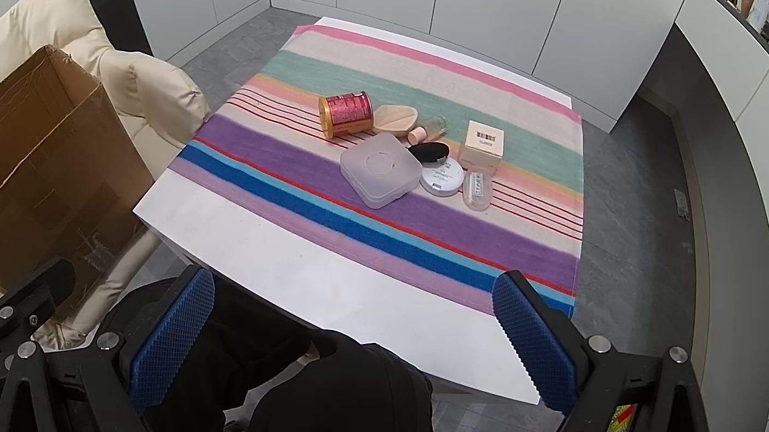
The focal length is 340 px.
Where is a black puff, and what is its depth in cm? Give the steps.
Position in the image: (428, 152)
Opposite edges: (412, 153), (449, 151)
Span in pixels = sqrt((449 - 412)^2 + (153 - 151)^2) = 37 px
True span ≈ 4.8 cm
Distance = focal length * true span / span in pixels = 340 * 4.8 / 37 = 44.1 cm
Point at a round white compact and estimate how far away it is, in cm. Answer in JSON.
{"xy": [441, 176], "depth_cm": 40.5}
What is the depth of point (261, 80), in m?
0.527
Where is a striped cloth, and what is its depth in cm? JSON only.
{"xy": [294, 179], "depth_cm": 41.7}
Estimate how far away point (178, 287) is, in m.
0.089
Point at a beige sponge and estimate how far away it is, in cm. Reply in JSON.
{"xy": [393, 117], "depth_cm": 45.6}
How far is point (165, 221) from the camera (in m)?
0.376
